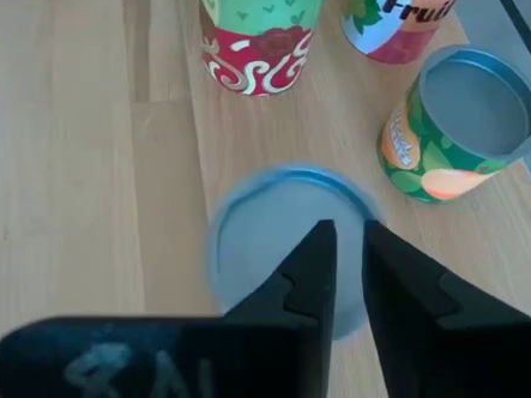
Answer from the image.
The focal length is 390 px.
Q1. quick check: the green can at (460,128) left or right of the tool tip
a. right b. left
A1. a

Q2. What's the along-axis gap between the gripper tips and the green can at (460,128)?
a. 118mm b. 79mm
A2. b

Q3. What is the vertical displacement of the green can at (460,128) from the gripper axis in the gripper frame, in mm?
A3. up 15mm

